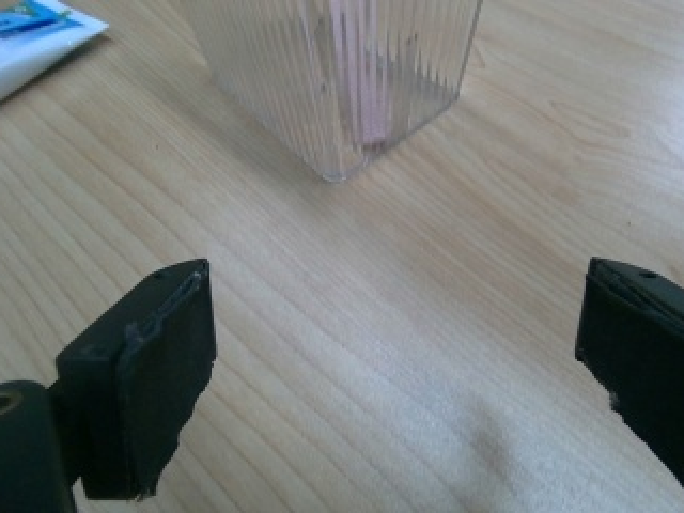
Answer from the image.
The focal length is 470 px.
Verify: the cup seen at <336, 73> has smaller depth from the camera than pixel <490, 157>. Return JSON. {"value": true}
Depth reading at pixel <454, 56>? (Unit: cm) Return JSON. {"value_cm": 18.9}
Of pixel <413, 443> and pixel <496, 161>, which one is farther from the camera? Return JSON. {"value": "pixel <496, 161>"}
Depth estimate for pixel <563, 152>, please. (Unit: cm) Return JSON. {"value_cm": 19.6}
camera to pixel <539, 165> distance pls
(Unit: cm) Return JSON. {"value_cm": 19.4}
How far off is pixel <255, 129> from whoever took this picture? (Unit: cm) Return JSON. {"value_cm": 21.7}
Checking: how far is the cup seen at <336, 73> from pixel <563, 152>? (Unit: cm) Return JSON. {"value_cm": 10.9}
